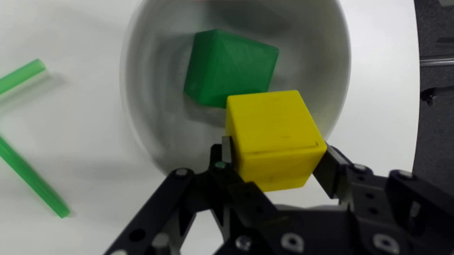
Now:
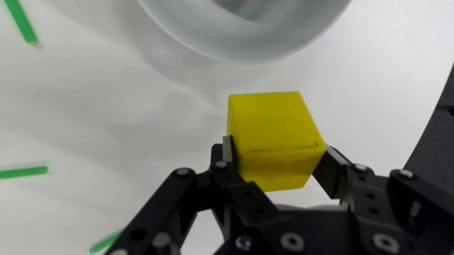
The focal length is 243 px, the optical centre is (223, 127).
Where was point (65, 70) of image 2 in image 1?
[95, 230]
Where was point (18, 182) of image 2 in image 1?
out of view
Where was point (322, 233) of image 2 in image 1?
on the gripper
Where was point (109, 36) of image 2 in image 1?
[129, 187]
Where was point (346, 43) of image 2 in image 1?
hidden
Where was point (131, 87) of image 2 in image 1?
hidden
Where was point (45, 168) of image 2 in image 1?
out of view
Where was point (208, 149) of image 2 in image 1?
hidden
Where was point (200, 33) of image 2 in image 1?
hidden
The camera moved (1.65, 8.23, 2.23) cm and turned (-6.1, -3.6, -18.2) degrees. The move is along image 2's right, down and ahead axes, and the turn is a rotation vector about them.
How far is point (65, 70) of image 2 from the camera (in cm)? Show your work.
Same point in image 1: (95, 230)
Lens distortion: small
Without the rotation = (95, 230) rotated by (6.1, 3.6, 18.2) degrees = (97, 159)
Disparity in y = 159 - 70 = 89 px
Pixels from centre = 159 - 127 = 32 px
Depth = (focal length * move down - pixels from centre * move ahead) / disparity = (243 * 8.23 - 32 * 2.23) / 89 = (1999.89 - 71.36) / 89 = 1928.53 / 89 = 21.7 cm
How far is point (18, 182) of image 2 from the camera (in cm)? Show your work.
Same point in image 1: out of view, so can't triangulate
Depth: about 25.4 cm
